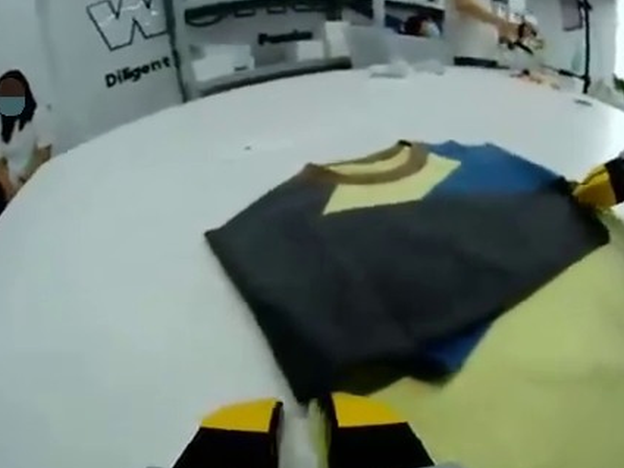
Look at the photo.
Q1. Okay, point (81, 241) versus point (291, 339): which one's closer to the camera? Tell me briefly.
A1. Point (291, 339) is the nearer one.

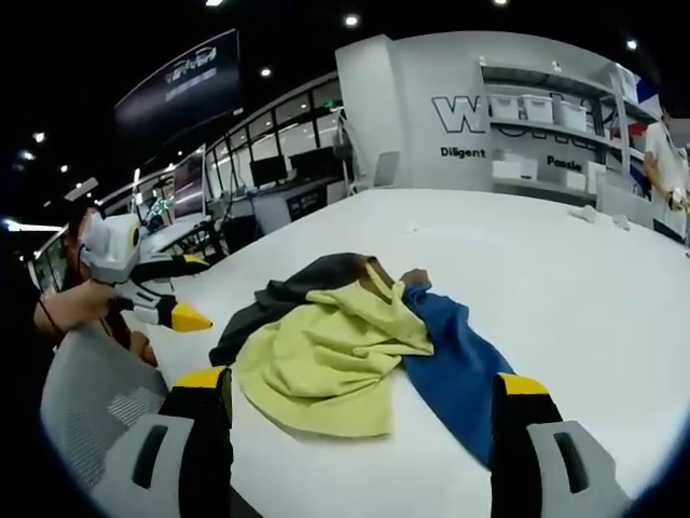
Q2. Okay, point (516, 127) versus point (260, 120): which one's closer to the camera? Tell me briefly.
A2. Point (516, 127) is the nearer one.

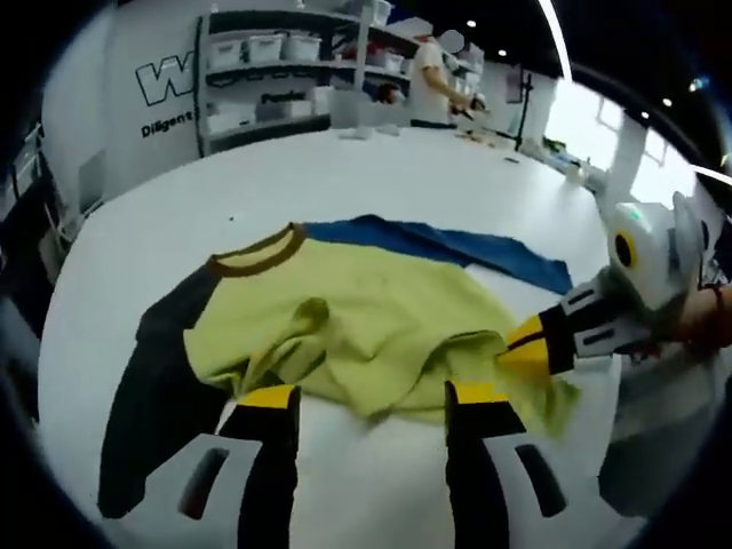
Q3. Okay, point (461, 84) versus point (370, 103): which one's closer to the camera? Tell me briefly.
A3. Point (370, 103) is the nearer one.

